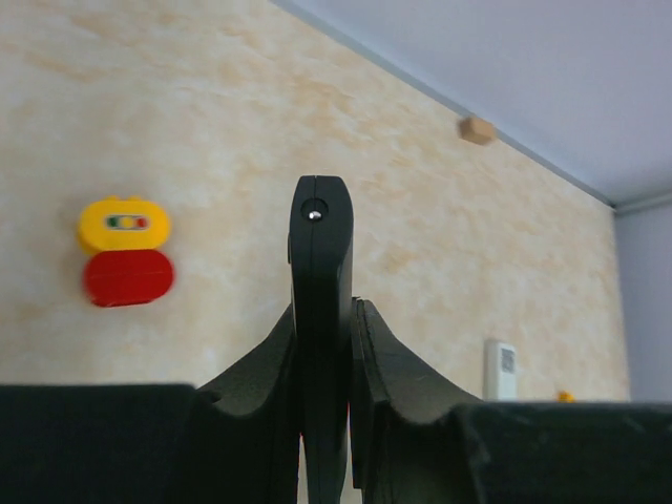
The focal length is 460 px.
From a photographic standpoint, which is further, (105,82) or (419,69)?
(419,69)

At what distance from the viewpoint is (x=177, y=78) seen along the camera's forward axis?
0.423 m

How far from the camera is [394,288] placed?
0.519 metres

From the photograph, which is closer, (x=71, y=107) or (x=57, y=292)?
(x=57, y=292)

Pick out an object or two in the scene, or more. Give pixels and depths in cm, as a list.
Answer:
- black remote [319, 242]: 9.5 cm

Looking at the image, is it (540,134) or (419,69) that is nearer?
(419,69)

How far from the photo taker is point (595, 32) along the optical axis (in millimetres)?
536

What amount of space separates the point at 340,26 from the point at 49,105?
1.151ft

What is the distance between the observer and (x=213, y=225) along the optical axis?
0.412 meters

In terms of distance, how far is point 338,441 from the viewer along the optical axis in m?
0.116

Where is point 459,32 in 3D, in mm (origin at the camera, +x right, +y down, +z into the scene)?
(152, -271, 557)

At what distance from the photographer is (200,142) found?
0.422 meters

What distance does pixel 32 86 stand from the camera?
351 millimetres

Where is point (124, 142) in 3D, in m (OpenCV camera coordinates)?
(-0.180, -0.093, 0.382)

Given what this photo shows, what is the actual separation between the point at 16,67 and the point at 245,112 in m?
0.192

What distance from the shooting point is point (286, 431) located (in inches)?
3.81

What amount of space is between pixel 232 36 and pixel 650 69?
20.68 inches

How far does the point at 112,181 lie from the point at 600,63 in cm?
59.4
